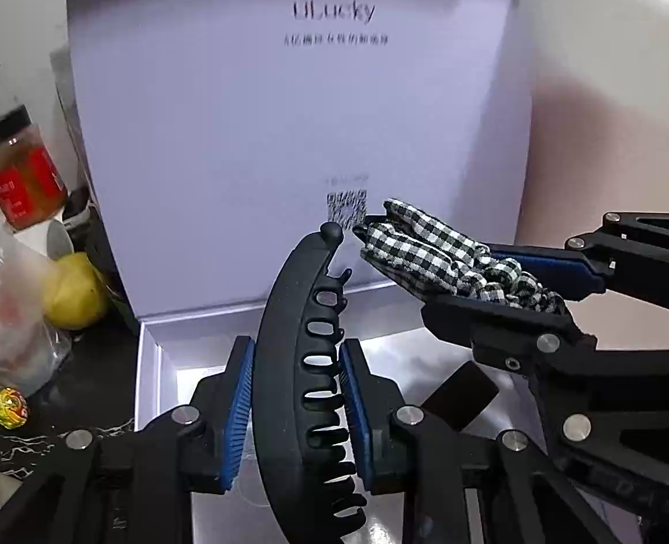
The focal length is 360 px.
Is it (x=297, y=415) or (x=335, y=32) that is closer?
(x=297, y=415)

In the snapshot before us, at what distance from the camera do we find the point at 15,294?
0.153 m

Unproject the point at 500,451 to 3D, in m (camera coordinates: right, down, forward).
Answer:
(0.039, 0.041, 0.068)

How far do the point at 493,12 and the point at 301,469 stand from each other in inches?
8.19

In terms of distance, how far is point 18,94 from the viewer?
0.197 meters

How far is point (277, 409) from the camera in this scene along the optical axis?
0.100 meters

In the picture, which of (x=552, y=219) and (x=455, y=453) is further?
(x=552, y=219)

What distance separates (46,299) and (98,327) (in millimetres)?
50

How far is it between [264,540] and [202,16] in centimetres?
24.2

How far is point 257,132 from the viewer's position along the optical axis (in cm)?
13.5

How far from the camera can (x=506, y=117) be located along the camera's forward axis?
0.524 ft

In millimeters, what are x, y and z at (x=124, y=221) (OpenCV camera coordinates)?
(-93, -22, 137)

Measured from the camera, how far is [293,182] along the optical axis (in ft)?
0.491

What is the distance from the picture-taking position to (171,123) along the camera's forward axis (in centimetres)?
12.3

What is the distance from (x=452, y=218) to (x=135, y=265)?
0.532 ft

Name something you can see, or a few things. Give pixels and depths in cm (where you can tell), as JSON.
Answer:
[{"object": "jar", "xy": [21, 171], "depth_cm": 20.7}, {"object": "black hair clip", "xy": [304, 386], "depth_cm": 10.6}, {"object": "white box", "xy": [296, 96], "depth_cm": 13.1}, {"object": "lemon", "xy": [76, 290], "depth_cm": 19.1}, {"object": "lollipop", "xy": [6, 409], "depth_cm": 14.4}, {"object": "dark worktop", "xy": [6, 438]}]

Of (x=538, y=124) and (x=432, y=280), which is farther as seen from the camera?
(x=538, y=124)

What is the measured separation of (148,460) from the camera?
0.059 meters
